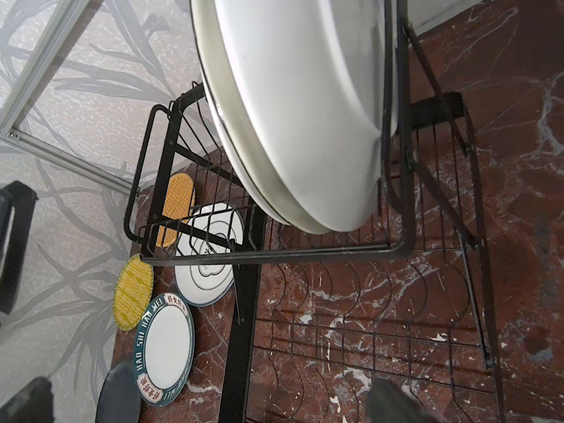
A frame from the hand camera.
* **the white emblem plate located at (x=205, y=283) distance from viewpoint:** 607 mm
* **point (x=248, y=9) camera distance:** 117 mm
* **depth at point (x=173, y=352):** 597 mm
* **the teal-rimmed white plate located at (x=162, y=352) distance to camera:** 614 mm
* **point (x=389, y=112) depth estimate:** 185 mm
